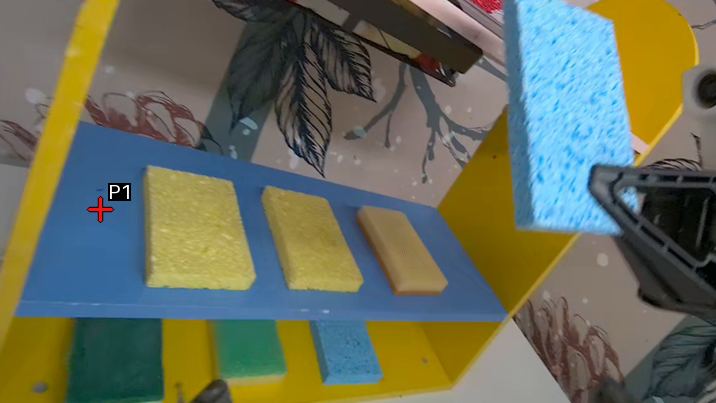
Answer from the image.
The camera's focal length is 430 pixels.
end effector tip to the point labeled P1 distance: 0.340 m
